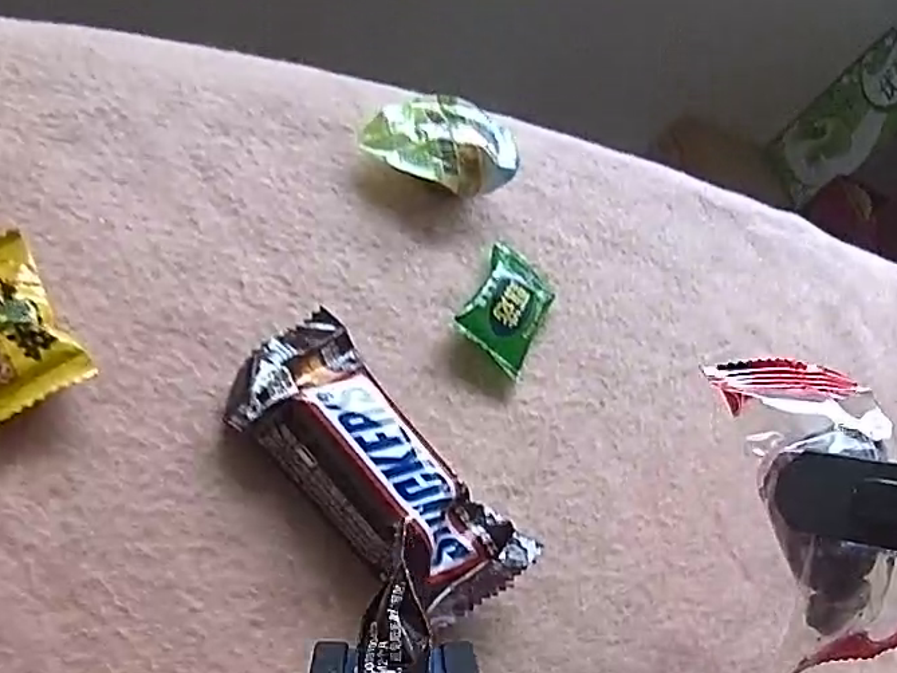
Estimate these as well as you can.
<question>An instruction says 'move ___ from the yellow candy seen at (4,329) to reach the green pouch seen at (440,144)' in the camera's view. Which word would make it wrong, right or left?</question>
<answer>left</answer>
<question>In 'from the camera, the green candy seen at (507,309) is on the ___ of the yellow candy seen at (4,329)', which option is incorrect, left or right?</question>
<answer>left</answer>
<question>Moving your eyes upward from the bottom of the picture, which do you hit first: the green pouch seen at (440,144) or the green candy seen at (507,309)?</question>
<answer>the green candy</answer>
